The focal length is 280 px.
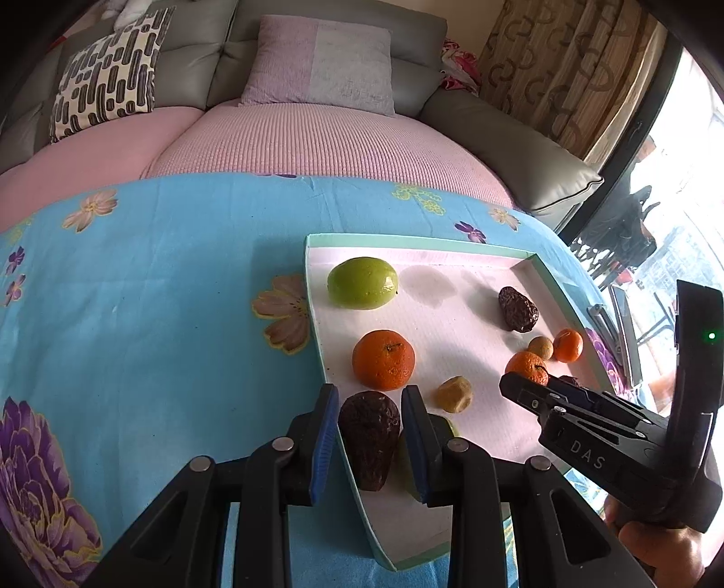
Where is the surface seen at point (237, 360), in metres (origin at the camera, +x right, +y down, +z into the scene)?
(-0.085, 0.027, 0.167)

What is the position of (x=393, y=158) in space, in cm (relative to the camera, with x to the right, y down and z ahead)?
(4.7, -28.1, 42.7)

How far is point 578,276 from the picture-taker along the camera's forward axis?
39.6 centimetres

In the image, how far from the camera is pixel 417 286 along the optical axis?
0.814 feet

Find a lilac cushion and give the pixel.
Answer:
(321, 64)

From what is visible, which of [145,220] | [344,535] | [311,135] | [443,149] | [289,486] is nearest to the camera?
[289,486]

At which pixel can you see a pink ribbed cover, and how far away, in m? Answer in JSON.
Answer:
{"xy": [293, 136], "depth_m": 0.382}

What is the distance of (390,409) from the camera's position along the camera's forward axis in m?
0.14

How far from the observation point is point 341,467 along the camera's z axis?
14.7cm

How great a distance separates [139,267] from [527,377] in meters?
0.32

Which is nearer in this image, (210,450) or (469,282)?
(210,450)

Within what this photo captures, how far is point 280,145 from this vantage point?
359mm

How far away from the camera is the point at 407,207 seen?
1.084 ft

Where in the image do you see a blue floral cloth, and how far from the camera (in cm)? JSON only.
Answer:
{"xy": [159, 280], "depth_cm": 18.0}

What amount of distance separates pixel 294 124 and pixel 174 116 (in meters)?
0.40

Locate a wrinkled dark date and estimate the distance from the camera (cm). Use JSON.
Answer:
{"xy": [369, 437], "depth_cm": 13.5}

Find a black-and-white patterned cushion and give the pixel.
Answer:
(109, 72)

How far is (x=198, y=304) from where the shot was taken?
0.18 meters

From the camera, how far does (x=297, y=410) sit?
160 millimetres

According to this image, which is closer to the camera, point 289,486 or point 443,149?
point 289,486

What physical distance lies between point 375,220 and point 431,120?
29.23 inches

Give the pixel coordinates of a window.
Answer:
[678,190]

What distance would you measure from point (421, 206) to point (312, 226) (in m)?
0.16
